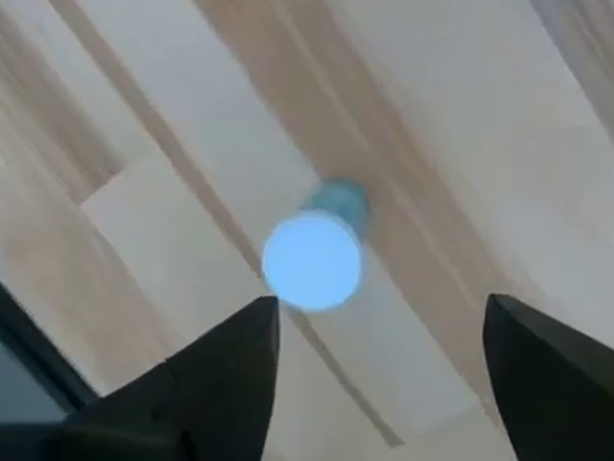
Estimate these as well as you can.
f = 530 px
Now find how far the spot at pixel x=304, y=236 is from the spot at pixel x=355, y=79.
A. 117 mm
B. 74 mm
B
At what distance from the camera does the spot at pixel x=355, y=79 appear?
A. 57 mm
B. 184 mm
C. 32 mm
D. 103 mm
B
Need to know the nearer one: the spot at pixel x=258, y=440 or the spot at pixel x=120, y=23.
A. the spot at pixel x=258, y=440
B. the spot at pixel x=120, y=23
A
